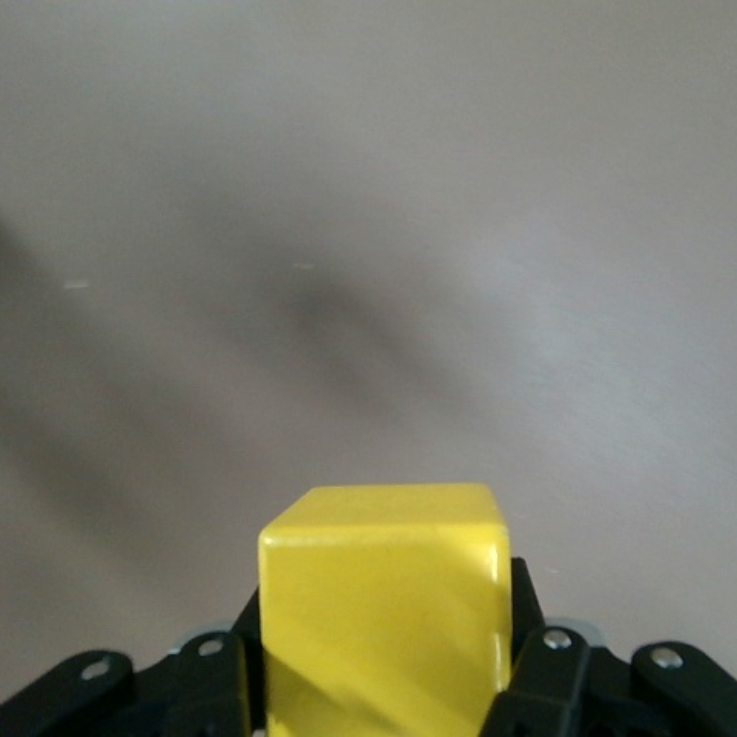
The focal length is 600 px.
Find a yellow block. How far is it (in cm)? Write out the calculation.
Location: (389, 628)
Edge pixels: (261, 610), (510, 610)
Apparent span = 510 - 261 = 249 px
Real span ~ 5.0 cm
Distance from the camera = focal length * real span / apparent span = 600 * 5.0 / 249 = 12.0 cm
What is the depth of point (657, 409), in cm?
36.9
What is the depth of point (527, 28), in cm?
35.3
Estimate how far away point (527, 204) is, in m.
0.36
